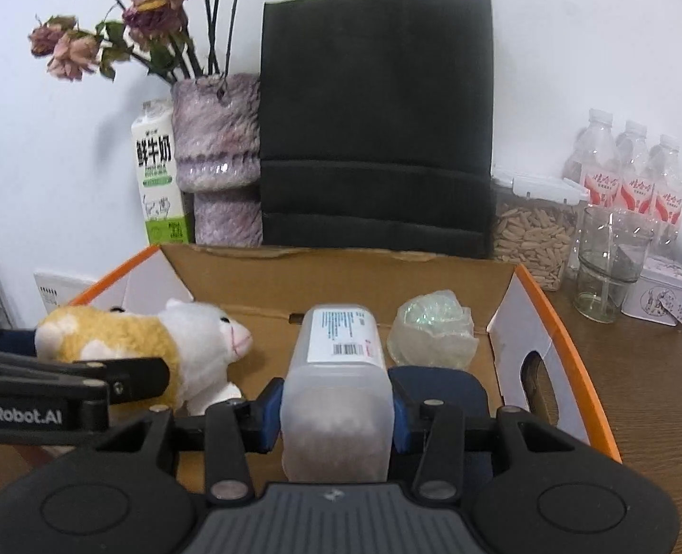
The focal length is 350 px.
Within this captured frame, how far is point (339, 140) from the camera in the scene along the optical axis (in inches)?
14.23

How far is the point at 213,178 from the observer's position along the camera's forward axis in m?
0.40

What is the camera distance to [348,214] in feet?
1.29

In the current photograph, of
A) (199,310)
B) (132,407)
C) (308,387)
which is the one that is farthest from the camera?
(199,310)

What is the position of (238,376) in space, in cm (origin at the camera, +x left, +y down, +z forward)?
(7.7, 7.4, 24.9)

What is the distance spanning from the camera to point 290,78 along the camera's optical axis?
34.4cm

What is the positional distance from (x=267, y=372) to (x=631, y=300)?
400 mm

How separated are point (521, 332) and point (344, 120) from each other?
27.0 centimetres

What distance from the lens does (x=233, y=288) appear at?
0.32m

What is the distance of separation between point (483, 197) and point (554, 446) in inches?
12.20

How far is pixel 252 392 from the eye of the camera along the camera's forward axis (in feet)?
0.77

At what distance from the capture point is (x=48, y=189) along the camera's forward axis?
68.1 centimetres

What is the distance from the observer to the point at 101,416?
3.18 inches

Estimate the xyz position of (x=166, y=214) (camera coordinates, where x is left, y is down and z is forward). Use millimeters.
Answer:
(261, -97, 482)

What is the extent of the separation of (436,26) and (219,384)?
36.4cm

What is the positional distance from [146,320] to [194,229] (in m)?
0.39

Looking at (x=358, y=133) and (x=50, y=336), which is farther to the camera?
(x=358, y=133)

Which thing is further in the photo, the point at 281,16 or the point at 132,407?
the point at 281,16

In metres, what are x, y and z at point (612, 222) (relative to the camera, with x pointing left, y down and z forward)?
(-0.313, -0.070, 0.317)

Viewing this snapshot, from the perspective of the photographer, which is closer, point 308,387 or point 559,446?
point 559,446

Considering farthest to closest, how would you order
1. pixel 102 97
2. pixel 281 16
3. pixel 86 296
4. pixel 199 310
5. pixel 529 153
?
pixel 102 97 → pixel 529 153 → pixel 281 16 → pixel 86 296 → pixel 199 310

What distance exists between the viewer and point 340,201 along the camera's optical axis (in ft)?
1.27

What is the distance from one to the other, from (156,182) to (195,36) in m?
0.22
